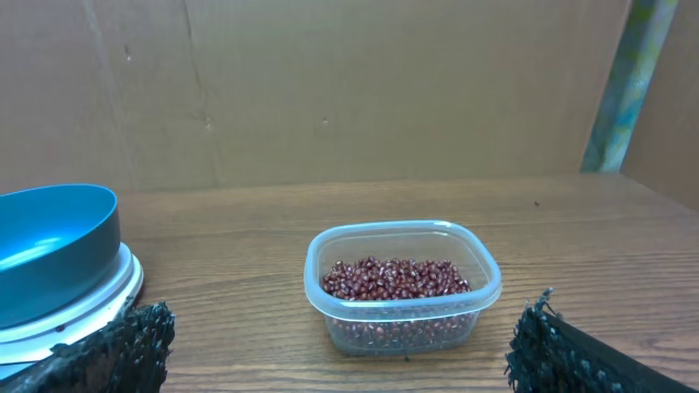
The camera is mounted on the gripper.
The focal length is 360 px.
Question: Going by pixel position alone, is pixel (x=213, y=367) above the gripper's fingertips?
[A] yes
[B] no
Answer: B

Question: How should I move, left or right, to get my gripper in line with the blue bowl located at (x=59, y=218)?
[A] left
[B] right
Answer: A

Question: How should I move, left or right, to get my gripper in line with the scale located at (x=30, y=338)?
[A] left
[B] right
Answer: A

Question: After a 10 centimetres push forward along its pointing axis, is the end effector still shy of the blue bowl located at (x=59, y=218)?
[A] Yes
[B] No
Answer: A

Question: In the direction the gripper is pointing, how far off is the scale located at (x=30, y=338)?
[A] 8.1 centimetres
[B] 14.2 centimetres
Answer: B

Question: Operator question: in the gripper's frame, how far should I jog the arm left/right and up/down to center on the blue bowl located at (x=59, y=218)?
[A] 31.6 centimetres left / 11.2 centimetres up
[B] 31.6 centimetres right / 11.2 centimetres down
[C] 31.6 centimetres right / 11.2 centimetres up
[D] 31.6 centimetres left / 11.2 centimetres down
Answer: D

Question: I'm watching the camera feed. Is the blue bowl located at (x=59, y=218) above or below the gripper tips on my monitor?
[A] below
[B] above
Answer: B

